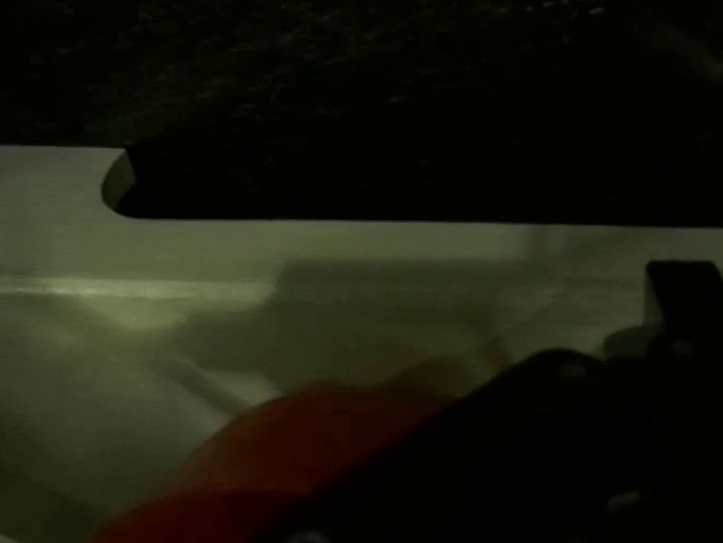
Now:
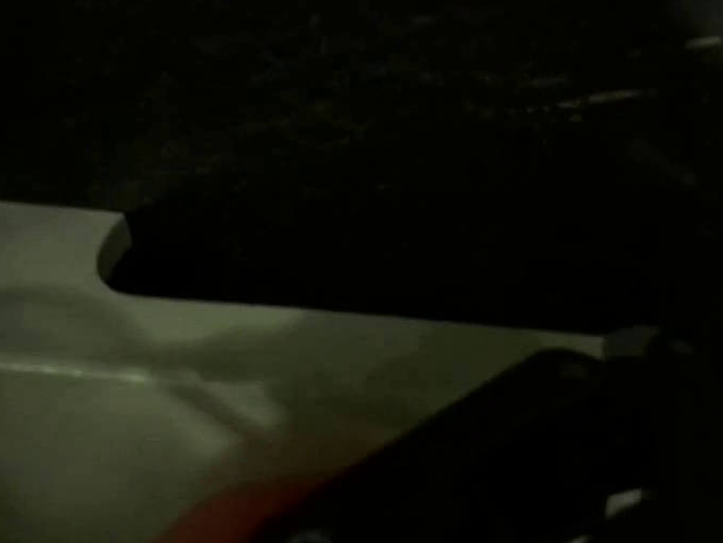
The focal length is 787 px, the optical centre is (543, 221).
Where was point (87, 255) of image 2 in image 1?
[91, 191]
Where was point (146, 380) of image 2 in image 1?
[167, 294]
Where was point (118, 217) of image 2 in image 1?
[119, 152]
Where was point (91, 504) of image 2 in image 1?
[120, 439]
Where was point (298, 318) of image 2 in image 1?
[317, 234]
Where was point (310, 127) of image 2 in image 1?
[317, 41]
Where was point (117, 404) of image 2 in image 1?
[139, 326]
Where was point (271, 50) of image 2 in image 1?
out of view
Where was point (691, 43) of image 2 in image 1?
out of view
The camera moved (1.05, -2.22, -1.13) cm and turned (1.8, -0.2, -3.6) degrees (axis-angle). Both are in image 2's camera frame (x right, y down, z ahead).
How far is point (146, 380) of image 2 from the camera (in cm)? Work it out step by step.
Same point in image 1: (167, 294)
Lens distortion: small
With the camera's turn undone = (167, 294) rotated by (-1.8, 0.2, 3.6) degrees = (165, 295)
Disparity in y = 295 - 380 = -85 px
Pixels from centre = 295 - 221 = 74 px
Depth = (focal length × move down - pixels from centre × move ahead) / disparity = (787 × (-2.22) - 74 × (-1.13)) / (-85) = (-1747.14 - (-83.62)) / (-85) = -1663.52 / (-85) = 19.6 cm
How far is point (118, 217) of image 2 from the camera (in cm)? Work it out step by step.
Same point in image 1: (119, 152)
Lens distortion: small
With the camera's turn undone = (119, 152) rotated by (-1.8, 0.2, 3.6) degrees = (128, 151)
Disparity in y = 151 - 217 = -66 px
Pixels from centre = 151 - 221 = -70 px
Depth = (focal length × move down - pixels from centre × move ahead) / disparity = (787 × (-2.22) - (-70) × (-1.13)) / (-66) = (-1747.14 - 79.1) / (-66) = -1826.24 / (-66) = 27.7 cm
